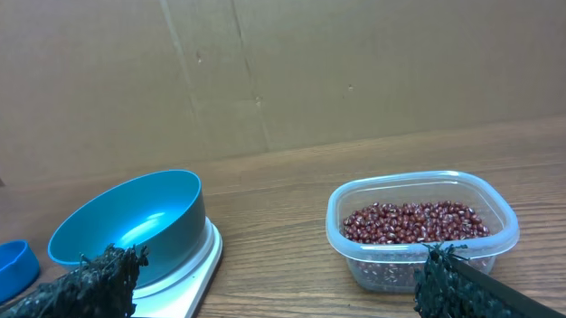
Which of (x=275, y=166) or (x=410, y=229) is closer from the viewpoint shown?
(x=410, y=229)

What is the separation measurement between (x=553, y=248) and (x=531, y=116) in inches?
14.10

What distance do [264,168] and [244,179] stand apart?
0.05 metres

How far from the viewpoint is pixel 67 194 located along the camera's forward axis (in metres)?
0.69

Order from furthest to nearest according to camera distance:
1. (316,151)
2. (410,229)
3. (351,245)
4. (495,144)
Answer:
(316,151) → (495,144) → (410,229) → (351,245)

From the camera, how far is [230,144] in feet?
2.19

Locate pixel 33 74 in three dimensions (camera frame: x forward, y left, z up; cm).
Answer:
(67.1, 57.9, 19.6)

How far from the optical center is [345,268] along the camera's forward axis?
321mm

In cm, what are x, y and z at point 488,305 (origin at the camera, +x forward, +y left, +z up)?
(6.7, -4.8, -3.4)

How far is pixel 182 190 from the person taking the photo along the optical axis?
403 mm

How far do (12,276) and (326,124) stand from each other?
55.4cm

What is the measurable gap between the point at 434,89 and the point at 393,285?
0.41 m

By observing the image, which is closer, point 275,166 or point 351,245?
point 351,245

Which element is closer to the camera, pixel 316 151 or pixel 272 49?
pixel 272 49

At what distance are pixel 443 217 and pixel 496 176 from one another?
0.574 ft

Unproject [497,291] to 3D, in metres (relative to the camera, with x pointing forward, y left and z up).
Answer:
(0.067, -0.049, -0.031)

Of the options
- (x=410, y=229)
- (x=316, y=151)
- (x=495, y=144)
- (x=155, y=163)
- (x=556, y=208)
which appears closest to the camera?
(x=410, y=229)

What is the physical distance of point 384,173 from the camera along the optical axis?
1.565 feet

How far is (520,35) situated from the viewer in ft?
1.60

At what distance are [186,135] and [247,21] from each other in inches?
11.24

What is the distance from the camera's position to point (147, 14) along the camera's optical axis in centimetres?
57.3

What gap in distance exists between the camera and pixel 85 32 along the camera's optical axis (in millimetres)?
609

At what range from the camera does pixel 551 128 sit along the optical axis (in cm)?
49.0
